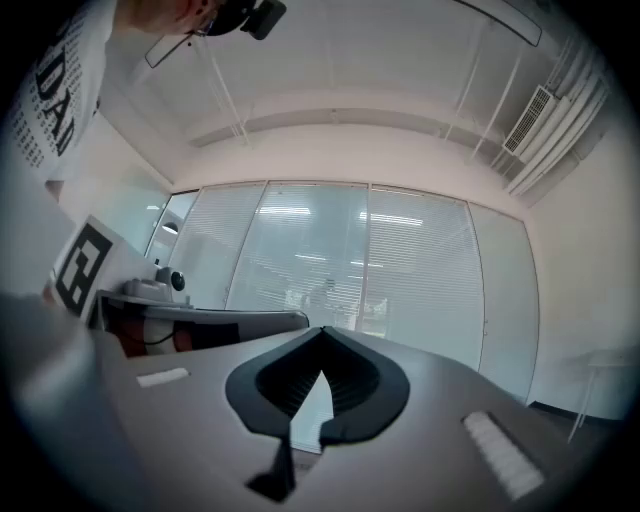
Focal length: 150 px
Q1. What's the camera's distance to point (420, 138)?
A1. 170.5 centimeters

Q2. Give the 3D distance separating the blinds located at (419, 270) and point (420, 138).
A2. 205.5 centimeters

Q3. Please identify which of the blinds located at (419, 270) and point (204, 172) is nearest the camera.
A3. the blinds located at (419, 270)

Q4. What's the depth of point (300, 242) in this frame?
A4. 142.6 centimeters

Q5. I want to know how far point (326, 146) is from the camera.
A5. 179.4 centimeters

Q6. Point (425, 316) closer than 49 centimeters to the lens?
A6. no

